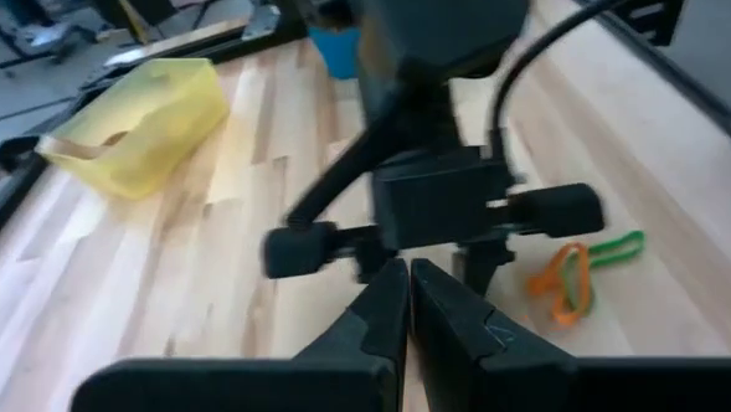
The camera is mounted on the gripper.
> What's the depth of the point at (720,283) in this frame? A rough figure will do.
230 millimetres
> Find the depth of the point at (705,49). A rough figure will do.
393 millimetres
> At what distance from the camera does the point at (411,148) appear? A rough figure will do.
187 millimetres
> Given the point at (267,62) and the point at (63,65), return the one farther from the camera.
the point at (63,65)
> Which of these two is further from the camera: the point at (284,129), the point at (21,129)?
the point at (21,129)
